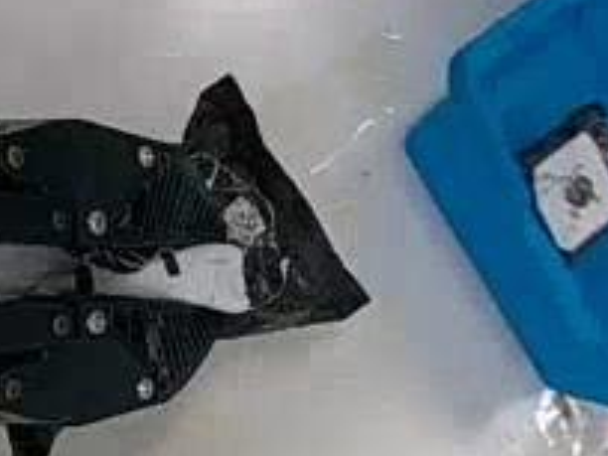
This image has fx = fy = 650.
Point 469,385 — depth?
It's 33.9 centimetres away.
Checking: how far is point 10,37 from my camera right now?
Roughly 24.9 centimetres.
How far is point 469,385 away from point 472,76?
Approximately 16.4 centimetres.
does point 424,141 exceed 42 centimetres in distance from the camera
nope
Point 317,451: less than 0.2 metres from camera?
nope
